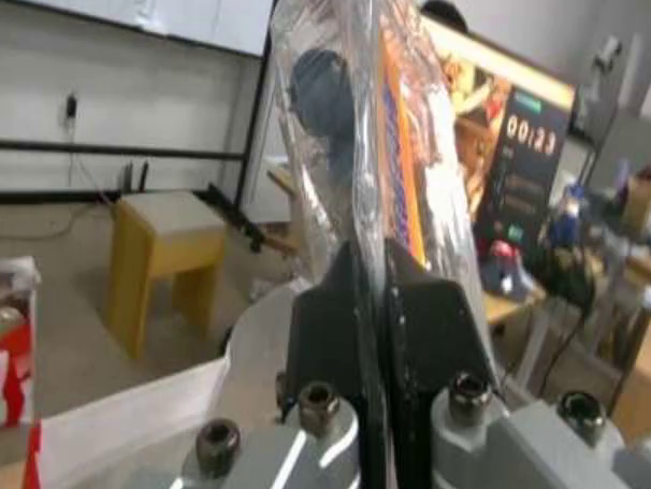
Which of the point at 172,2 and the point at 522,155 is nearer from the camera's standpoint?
the point at 522,155

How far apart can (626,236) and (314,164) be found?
243.5 centimetres

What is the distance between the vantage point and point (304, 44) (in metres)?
0.168

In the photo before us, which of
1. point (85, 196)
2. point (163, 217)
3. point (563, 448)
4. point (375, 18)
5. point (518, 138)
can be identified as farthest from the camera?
point (85, 196)

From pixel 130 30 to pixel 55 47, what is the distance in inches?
14.02

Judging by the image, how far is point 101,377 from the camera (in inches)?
74.51

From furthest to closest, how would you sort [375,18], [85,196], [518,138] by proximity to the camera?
1. [85,196]
2. [518,138]
3. [375,18]

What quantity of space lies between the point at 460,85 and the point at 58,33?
192.8cm

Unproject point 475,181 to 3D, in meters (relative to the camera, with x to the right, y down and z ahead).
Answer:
(0.388, -0.123, 1.354)

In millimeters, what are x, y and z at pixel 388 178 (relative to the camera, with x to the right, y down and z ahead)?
(18, -14, 154)

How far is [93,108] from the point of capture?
2.589 meters

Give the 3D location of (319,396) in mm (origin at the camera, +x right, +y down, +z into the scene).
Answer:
(-1, 22, 102)

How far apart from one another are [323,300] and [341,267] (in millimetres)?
12

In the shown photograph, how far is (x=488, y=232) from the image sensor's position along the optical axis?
1.391 metres

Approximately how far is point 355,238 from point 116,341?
2.124 metres

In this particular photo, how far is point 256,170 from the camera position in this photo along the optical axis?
3266 mm

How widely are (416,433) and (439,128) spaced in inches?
3.59

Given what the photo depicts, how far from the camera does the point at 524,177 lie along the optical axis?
4.472ft

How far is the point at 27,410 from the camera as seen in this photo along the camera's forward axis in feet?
5.275

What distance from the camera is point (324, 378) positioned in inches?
4.24

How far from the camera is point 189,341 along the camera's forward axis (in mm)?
2234

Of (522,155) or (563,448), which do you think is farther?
(522,155)

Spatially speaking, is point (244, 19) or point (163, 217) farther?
point (244, 19)
